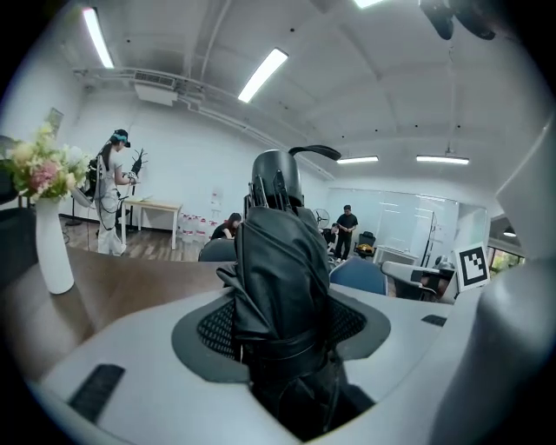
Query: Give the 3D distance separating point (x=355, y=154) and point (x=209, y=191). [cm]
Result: The distance is about 443.1cm.
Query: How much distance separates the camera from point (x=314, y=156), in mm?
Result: It's 4065mm away.
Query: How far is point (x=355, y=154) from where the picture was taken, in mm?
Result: Estimated at 3680mm.
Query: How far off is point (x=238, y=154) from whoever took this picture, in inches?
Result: Its depth is about 111.9in.
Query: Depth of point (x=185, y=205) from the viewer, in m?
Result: Maybe 2.438m.
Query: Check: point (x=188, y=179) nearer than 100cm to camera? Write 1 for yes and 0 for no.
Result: 0
